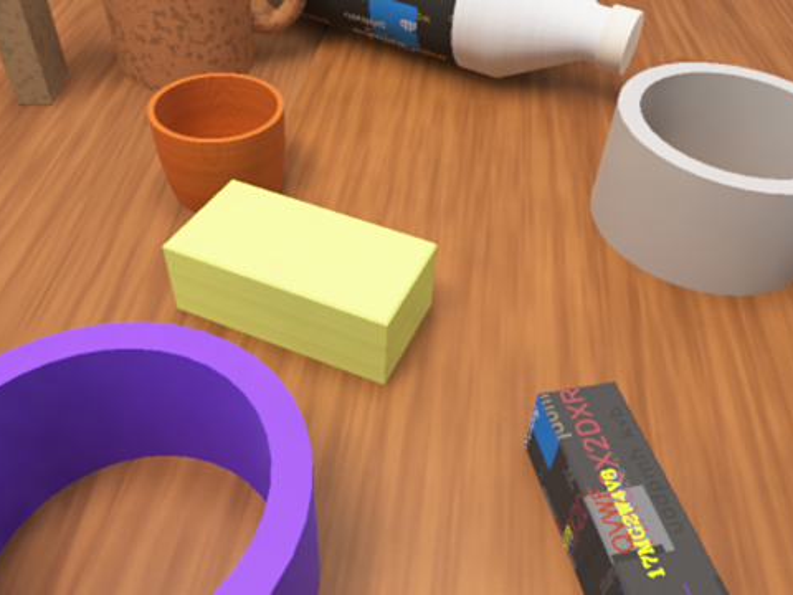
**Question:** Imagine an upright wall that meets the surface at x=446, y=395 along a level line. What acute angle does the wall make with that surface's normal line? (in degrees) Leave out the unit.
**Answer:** 0

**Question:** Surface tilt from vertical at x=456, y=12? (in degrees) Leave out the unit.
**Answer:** 11

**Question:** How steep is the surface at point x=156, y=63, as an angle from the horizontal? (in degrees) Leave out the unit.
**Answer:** 89

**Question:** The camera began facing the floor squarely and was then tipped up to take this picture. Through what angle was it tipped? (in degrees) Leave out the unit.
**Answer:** 45

